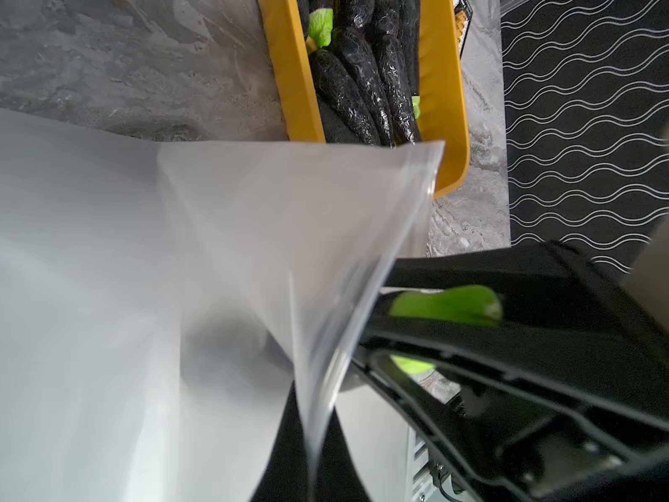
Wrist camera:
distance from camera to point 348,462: 0.066 meters
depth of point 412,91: 0.363 meters
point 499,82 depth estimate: 0.604 meters
